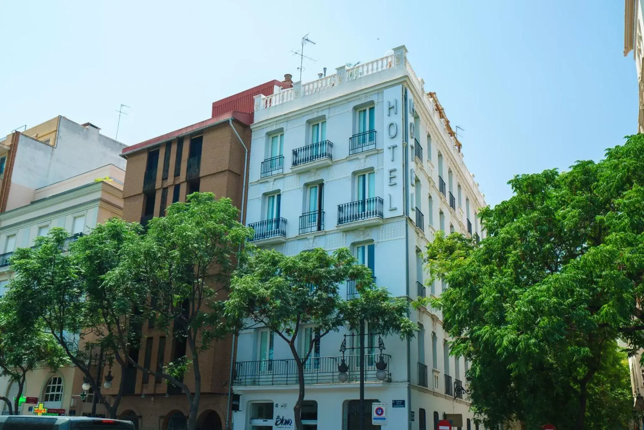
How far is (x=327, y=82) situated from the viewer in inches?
1240

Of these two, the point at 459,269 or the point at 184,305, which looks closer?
the point at 459,269

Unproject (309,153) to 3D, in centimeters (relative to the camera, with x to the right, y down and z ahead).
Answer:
(-59, -301, 3039)

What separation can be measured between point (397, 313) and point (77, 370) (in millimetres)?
20832

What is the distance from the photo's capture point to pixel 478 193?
4416cm

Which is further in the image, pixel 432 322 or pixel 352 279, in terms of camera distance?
pixel 432 322

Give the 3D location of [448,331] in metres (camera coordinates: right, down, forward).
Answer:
(5.06, 4.69, 25.06)

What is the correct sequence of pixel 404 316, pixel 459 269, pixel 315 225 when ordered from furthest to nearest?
pixel 315 225 → pixel 404 316 → pixel 459 269

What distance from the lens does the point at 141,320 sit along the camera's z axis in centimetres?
2677

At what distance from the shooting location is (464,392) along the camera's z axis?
3253cm

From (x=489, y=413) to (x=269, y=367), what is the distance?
32.5 ft

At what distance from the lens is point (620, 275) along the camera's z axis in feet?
51.6

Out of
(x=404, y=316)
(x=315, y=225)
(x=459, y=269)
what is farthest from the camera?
(x=315, y=225)

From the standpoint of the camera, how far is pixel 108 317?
26.8 meters

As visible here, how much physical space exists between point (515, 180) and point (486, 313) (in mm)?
4984

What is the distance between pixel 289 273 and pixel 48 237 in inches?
520

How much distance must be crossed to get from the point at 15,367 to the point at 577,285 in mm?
29526

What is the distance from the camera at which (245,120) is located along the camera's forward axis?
33.3 m

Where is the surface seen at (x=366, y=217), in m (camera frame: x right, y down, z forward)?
(1.93, 0.10, 27.09)

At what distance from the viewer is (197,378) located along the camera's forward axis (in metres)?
24.1

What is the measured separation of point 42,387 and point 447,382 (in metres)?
23.7

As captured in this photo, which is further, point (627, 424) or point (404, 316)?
point (627, 424)

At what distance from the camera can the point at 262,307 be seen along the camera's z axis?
75.3ft
